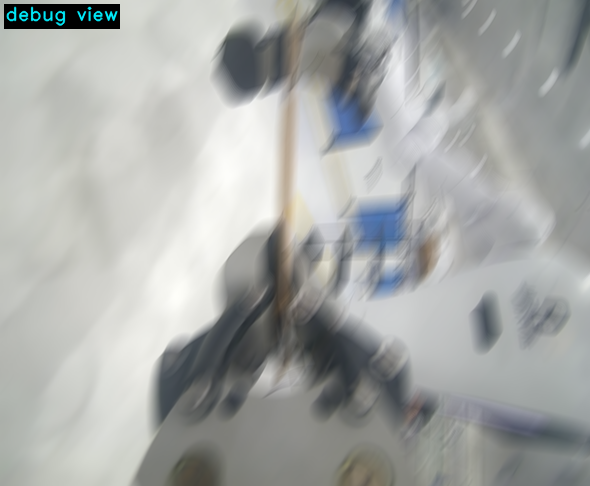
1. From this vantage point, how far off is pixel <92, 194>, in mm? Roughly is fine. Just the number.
203
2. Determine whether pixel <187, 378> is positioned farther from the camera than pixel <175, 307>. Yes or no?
no
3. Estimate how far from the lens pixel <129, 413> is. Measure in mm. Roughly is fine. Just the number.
223
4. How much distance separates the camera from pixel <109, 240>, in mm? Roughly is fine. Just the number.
217
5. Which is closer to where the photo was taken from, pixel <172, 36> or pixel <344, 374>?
pixel <344, 374>
